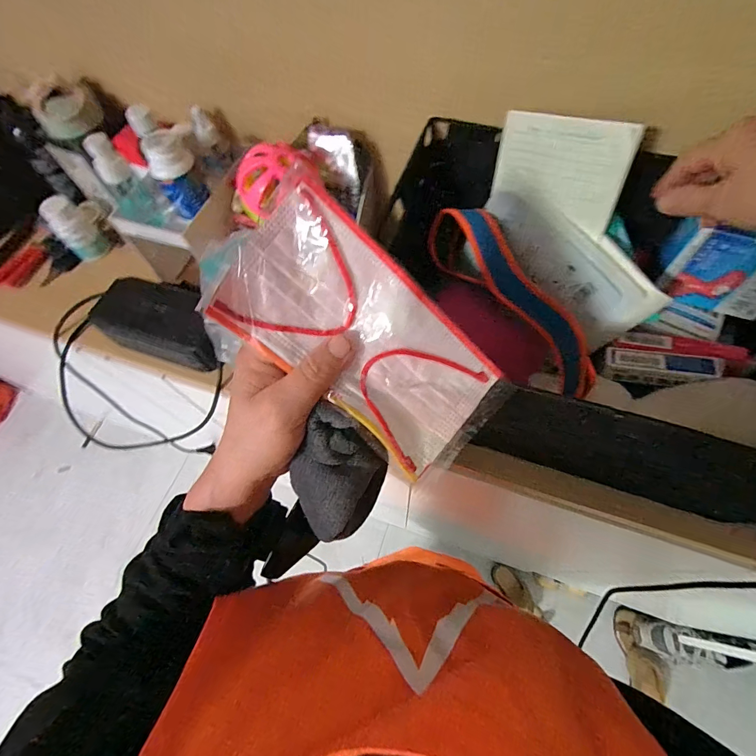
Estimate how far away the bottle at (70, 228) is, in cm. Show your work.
Edge pixels: (45, 199), (103, 257)
Real size ≈ 12.6 cm
Size in pixels = √((103 − 45)² + (257 − 199)²) = 82 px
Focal length ≈ 380 px
Distance from the camera = focal length × real size / size in pixels = 380 × 12.6 / 82 = 58.4 cm
